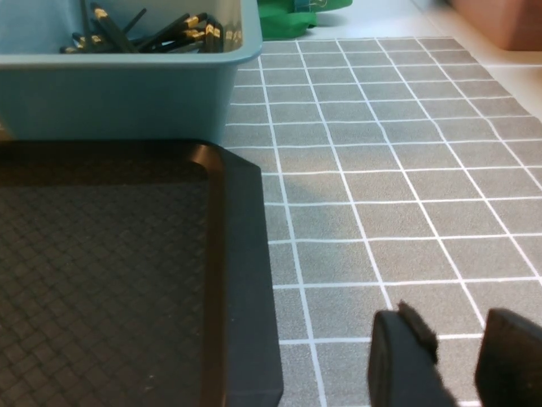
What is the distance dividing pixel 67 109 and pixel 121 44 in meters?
0.16

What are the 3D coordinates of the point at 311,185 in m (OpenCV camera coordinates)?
(0.033, -0.014, 0.411)

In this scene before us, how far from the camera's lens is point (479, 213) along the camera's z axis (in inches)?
15.28

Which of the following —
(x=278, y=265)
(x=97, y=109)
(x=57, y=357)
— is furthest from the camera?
(x=97, y=109)

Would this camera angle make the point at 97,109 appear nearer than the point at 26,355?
No

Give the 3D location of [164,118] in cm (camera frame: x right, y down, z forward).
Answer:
(-8.5, -6.8, 41.0)

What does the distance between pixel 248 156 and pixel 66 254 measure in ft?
0.57

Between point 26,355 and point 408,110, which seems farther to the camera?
point 408,110

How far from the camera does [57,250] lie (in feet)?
1.11

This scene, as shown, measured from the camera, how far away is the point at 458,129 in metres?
0.49

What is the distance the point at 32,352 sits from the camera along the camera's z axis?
0.28 meters

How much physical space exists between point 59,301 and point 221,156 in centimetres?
15.7

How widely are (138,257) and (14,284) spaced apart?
0.249ft

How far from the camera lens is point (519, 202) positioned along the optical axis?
400mm

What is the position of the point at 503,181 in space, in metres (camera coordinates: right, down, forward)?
(0.188, -0.018, 0.422)

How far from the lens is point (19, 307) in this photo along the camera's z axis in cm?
30.0

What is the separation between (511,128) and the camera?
1.612 feet

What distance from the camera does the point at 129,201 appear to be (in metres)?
0.38

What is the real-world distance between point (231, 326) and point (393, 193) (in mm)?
202

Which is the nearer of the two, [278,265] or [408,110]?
[278,265]

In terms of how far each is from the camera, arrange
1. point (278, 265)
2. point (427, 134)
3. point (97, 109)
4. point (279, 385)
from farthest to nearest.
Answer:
point (427, 134), point (97, 109), point (278, 265), point (279, 385)

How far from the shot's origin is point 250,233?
0.32 m

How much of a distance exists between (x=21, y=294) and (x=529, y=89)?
1.729 ft
